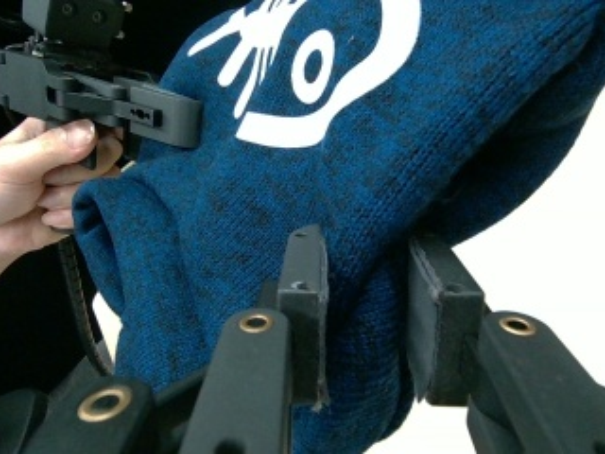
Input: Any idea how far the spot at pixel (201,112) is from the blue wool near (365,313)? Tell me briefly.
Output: They're about 15.8 centimeters apart.
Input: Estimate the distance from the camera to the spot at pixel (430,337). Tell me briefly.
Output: Close to 7.5 centimeters.
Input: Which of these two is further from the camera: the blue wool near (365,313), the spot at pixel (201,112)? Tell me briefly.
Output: the spot at pixel (201,112)
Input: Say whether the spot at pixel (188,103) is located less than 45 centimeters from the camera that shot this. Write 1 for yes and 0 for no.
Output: 1
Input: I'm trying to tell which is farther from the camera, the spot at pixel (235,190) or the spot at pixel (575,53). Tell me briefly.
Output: The spot at pixel (235,190) is deeper.
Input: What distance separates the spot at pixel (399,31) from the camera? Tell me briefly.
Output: Roughly 9.3 centimeters from the viewpoint.
